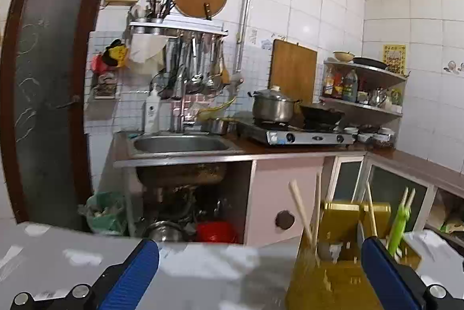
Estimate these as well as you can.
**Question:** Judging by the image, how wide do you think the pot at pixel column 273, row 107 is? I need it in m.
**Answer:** 0.231 m.

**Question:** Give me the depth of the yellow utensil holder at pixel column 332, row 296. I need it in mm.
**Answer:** 253 mm.

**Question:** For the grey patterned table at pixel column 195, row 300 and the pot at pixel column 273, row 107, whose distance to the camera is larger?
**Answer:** The pot.

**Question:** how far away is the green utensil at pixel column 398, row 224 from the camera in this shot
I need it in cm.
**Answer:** 30.2 cm.

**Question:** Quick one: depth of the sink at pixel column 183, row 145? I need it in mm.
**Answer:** 1152 mm.

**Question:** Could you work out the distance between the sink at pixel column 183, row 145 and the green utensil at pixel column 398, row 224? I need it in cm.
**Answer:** 103.8 cm.

